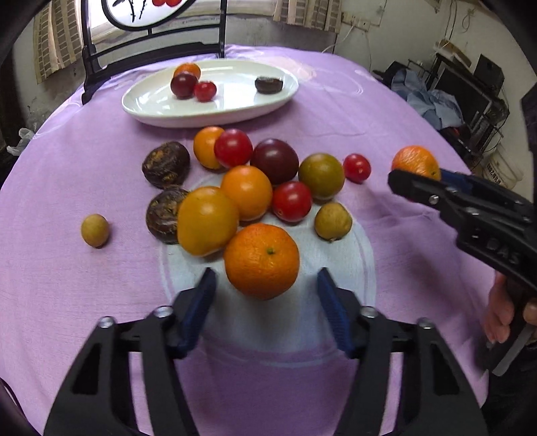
> If the orange at (261, 258) is tapped gently on its right side as the camera sees it, so it shifts a bit, are the dark brown wrinkled fruit at (166, 167) and the orange at (261, 258) further apart or closer together afterwards?
Closer together
> Would moving the small yellow fruit at (96, 230) a bit to the right, as the camera sees it, bring it sideways closer to the orange at (261, 258)?
Yes
> Does a rightward nudge carry the small yellow fruit at (96, 230) toward the centre or away from the centre of the image?
Toward the centre
> If you cut the photo in half but wanted to keep the part of the white plate at (150, 100), which half would you keep, left or right?
Left
